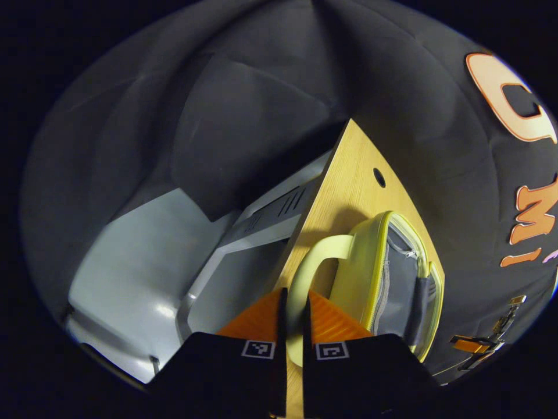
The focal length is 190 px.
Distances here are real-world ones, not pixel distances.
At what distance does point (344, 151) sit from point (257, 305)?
348 millimetres

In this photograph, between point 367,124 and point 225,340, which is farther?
point 367,124

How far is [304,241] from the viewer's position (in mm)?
205

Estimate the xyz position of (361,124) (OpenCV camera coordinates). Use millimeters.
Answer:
(211, -258, 408)

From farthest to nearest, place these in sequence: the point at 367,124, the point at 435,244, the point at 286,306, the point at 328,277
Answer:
the point at 435,244, the point at 367,124, the point at 328,277, the point at 286,306

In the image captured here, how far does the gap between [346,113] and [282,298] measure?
50.0cm

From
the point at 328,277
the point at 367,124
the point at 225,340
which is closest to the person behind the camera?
the point at 225,340

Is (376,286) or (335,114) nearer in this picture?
(376,286)

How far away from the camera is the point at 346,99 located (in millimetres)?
375

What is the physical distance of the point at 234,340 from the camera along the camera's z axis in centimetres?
6.8

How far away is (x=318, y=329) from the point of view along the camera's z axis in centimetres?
8.5

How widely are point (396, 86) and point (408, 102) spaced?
2.07 inches

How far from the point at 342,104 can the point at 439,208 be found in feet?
1.526

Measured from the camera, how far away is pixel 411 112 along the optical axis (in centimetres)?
30.3

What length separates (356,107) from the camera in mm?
382

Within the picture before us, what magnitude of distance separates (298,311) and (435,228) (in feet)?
2.190

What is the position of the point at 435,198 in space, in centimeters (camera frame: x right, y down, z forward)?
(47.5, -4.1, 42.2)

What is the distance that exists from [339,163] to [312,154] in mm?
265

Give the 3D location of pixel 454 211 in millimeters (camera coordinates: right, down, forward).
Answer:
(553, 3, 394)

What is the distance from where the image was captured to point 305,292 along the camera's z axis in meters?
0.125

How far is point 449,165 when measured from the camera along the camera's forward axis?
1.062ft

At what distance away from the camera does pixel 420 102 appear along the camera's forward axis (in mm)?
267
